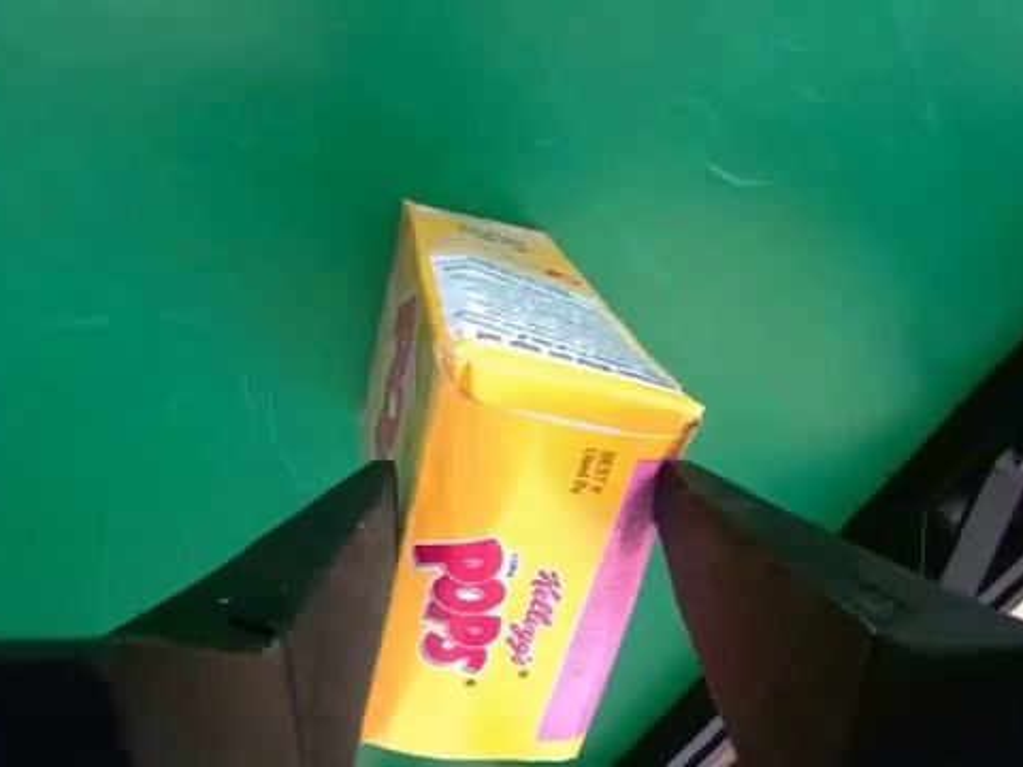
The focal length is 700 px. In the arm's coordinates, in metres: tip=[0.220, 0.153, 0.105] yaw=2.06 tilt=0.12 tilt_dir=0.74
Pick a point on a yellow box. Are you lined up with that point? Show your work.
Yellow box: pixel (516, 501)
Spot straight below the gripper: (542, 496)
Error right in the picture ≈ -0.006 m
Error up in the picture ≈ 0.009 m
Picture right, in the arm's axes = (cos(yaw), sin(yaw)) = (cos(2.06), sin(2.06)) = (-0.470, 0.883)
Picture up, in the arm's axes = (-sin(yaw), cos(yaw)) = (-0.883, -0.470)
Move = error right × picture right + error up × picture up = -0.006 × (-0.470, 0.883) + 0.009 × (-0.883, -0.470) = (-0.005, -0.010) m
Target = tip + move = (0.220, 0.153) + (-0.005, -0.010) = (0.215, 0.143) m
Distance to move = √((-0.005)² + (-0.010)²) = 0.011 m
Lined up (within 0.02 m)? 0.011 < 0.02, so yes
